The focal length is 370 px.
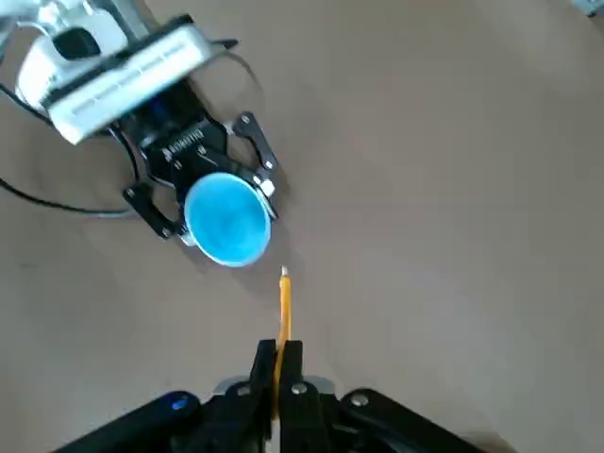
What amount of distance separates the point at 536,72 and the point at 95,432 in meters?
0.488

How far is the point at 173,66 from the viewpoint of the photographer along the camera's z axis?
242 millimetres

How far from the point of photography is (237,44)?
404mm

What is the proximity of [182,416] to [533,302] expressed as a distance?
41.1 centimetres

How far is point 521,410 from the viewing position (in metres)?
0.393

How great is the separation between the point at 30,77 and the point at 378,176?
1.024ft

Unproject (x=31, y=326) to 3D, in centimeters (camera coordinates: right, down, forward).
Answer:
(-30.3, 11.0, 40.5)

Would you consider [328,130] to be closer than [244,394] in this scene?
No

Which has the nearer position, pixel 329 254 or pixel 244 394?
pixel 244 394

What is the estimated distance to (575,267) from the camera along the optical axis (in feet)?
1.291

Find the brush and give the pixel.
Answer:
(283, 306)

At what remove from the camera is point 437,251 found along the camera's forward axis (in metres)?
0.397

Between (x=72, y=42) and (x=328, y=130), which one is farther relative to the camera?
(x=328, y=130)

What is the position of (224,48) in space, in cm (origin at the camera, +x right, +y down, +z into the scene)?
(-8.7, -19.9, 40.2)

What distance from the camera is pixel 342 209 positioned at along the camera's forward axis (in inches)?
15.72

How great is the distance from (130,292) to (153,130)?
192 millimetres

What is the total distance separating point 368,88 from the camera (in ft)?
1.313

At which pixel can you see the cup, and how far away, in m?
(226, 220), 0.350 m

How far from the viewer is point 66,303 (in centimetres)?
40.4
